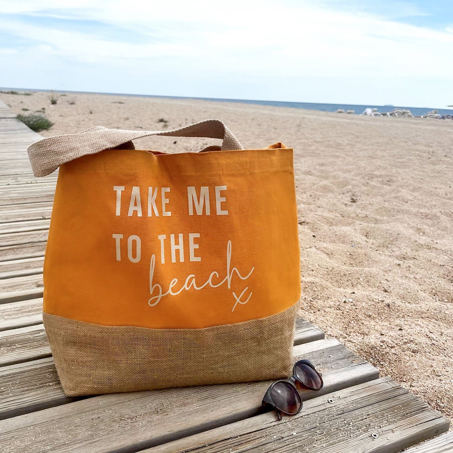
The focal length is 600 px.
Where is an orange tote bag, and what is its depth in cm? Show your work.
Pixel: (168, 260)
Opposite edges: (57, 138), (275, 377)
Apparent span = sqrt((275 - 57)^2 + (377 - 138)^2) = 323 px
Real span ≈ 52.9 cm
Distance from the camera = focal length * real span / apparent span = 600 * 52.9 / 323 = 98.3 cm
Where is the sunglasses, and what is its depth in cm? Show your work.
Pixel: (289, 389)
Opposite edges: (272, 408), (315, 368)
Apparent span = sqrt((315 - 272)^2 + (408 - 368)^2) = 59 px
Real span ≈ 9.5 cm
Distance from the camera = focal length * real span / apparent span = 600 * 9.5 / 59 = 96.6 cm
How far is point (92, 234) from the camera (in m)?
0.957
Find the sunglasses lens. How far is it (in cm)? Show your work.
Pixel: (286, 397)
Opposite edges: (274, 385), (298, 411)
Apparent span = sqrt((298 - 274)^2 + (411 - 385)^2) = 35 px
Real span ≈ 5.7 cm
Distance from the camera = focal length * real span / apparent span = 600 * 5.7 / 35 = 97.7 cm
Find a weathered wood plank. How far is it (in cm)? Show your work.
Pixel: (306, 332)
Opposite edges: (296, 329), (324, 335)
Apparent span = sqrt((324 - 296)^2 + (335 - 329)^2) = 29 px
Real span ≈ 5.7 cm
Distance from the camera = focal length * real span / apparent span = 600 * 5.7 / 29 = 117.9 cm
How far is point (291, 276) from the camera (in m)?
1.036
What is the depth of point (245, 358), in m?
1.002
